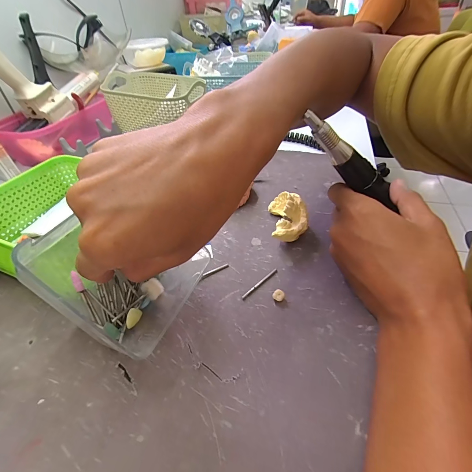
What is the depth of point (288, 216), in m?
0.266
